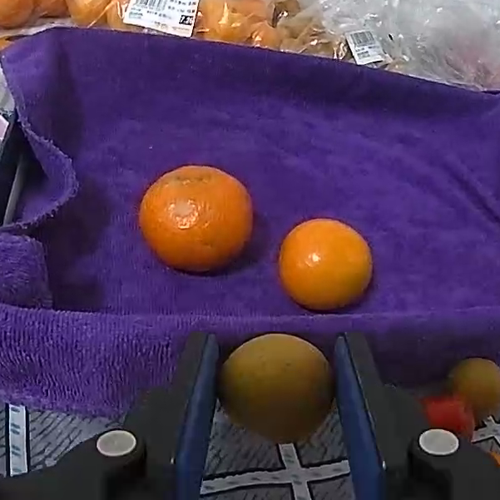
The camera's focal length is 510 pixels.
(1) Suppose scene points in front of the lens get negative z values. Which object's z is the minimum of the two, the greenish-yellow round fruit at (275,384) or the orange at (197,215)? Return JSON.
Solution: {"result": "the orange"}
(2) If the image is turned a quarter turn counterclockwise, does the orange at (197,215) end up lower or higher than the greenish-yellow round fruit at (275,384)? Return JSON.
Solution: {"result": "lower"}
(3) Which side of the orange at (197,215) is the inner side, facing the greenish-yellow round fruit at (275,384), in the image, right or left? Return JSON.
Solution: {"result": "right"}
